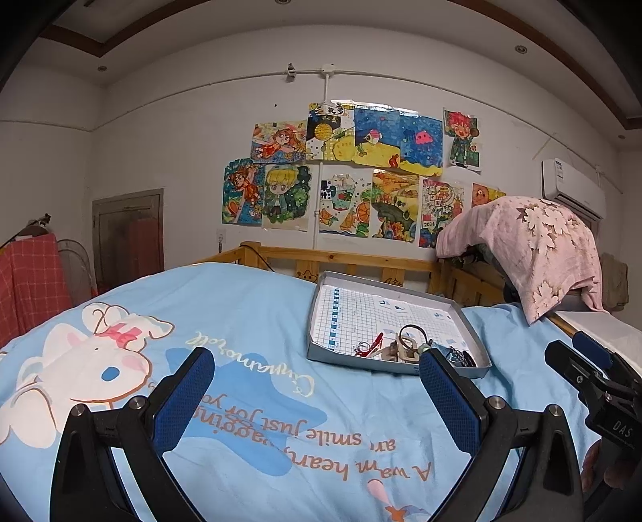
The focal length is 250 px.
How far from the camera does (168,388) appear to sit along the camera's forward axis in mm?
68

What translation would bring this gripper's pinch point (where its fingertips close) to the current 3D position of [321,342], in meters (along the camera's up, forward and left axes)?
(-0.070, 0.277, -0.007)

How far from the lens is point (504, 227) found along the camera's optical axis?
23.93 inches

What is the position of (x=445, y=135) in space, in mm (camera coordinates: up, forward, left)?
(800, 1067, -712)

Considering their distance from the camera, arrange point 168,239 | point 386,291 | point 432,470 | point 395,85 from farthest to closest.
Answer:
point 168,239, point 395,85, point 386,291, point 432,470

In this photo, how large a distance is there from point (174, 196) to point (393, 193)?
130.5 centimetres

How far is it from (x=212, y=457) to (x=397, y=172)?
1327 mm

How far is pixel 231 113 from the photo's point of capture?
1153 mm

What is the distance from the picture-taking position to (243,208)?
1284 millimetres

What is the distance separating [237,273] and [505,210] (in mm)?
821

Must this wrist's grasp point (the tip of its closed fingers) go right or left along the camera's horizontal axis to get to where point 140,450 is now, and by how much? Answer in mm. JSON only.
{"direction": "left", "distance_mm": 47}

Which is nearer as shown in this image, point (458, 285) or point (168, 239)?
point (458, 285)

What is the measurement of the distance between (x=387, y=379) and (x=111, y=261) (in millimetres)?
2141

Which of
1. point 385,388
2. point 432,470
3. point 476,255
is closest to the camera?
point 432,470

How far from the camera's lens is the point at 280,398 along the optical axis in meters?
0.283

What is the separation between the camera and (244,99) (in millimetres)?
1125

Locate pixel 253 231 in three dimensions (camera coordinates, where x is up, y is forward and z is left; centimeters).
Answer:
(26.9, 131.0, 35.3)

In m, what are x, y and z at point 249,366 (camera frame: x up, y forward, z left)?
(-0.118, 0.317, 0.093)

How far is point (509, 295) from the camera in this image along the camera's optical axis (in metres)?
0.622

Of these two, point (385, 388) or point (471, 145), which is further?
point (471, 145)

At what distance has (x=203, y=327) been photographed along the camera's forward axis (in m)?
0.346

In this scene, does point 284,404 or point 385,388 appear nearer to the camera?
point 284,404

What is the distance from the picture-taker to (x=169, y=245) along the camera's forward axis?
1.390 meters

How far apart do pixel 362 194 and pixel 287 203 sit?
39.2 cm

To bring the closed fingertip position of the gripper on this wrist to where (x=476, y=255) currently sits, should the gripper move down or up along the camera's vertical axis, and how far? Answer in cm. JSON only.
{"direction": "up", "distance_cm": 14.3}

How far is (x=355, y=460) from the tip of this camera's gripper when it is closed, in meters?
0.172

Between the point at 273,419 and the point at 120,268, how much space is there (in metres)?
1.968
